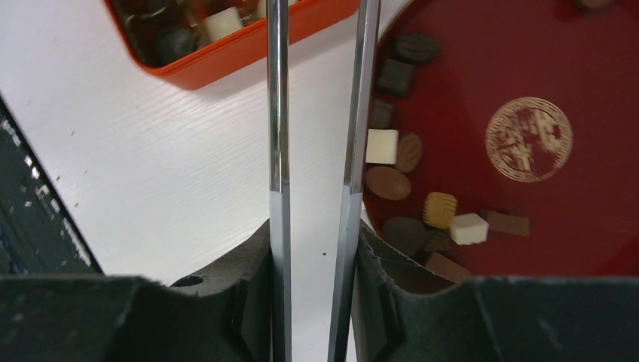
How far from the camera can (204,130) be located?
0.930ft

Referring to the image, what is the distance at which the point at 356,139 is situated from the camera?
97 millimetres

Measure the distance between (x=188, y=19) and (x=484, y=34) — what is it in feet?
0.775

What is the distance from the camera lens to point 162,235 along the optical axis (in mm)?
292

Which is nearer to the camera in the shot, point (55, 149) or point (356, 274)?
point (356, 274)

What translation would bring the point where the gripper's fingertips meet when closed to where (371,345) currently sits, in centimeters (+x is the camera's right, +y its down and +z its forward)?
(1.5, 2.4, -6.9)

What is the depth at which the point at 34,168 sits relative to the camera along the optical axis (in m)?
0.290

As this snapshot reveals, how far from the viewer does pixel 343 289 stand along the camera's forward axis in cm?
10.4

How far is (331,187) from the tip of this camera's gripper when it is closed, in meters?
0.136

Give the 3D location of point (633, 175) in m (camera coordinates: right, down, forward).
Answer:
(0.265, -0.006, 0.272)

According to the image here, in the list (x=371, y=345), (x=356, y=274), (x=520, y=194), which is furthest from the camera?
(x=520, y=194)

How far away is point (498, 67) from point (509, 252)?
15.6 centimetres

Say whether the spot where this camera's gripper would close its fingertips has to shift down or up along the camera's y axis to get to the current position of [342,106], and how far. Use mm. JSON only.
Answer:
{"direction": "up", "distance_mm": 81}

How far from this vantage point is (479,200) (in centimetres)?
27.5

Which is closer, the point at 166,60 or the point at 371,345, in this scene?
the point at 371,345

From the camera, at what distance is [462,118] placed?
271 millimetres

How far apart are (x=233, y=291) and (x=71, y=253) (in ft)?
1.030

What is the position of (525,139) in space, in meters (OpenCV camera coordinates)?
(0.174, -0.035, 0.271)

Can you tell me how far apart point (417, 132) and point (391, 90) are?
0.041 meters

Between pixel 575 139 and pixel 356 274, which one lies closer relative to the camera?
pixel 356 274

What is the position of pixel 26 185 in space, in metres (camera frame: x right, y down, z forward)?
(-0.262, 0.003, 0.291)

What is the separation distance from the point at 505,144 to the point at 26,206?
0.425m

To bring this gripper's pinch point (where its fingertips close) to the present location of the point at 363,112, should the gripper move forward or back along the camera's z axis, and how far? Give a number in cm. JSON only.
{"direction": "back", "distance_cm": 5.3}

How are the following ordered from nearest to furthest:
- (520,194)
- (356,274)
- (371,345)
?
1. (371,345)
2. (356,274)
3. (520,194)

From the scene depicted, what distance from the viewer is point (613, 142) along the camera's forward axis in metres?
0.270

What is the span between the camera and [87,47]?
28.1cm

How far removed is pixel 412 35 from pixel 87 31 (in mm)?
275
